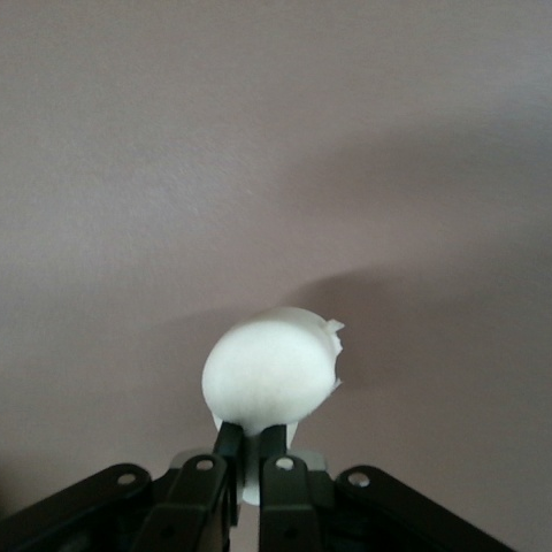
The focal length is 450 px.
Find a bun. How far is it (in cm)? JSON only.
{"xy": [269, 372], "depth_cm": 14.5}
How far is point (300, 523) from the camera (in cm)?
8.8
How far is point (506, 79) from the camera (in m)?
0.19
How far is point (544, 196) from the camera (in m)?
0.20
